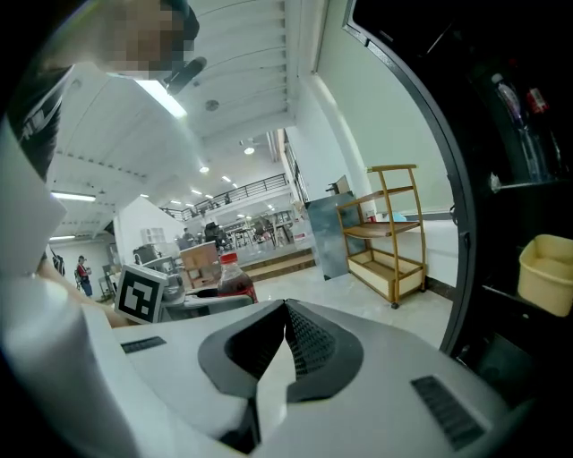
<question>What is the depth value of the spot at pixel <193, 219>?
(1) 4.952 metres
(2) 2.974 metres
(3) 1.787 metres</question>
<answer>1</answer>
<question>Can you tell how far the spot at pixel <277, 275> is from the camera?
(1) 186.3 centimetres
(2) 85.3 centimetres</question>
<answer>1</answer>
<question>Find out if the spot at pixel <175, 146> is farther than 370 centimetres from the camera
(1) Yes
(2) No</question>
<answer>2</answer>
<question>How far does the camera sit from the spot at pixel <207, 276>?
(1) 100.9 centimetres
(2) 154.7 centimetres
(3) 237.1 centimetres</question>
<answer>3</answer>
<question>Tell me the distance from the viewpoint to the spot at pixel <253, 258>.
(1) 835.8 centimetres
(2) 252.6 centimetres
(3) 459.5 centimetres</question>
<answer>2</answer>
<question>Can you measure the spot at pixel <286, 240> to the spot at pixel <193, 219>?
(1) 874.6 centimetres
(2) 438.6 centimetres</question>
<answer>2</answer>
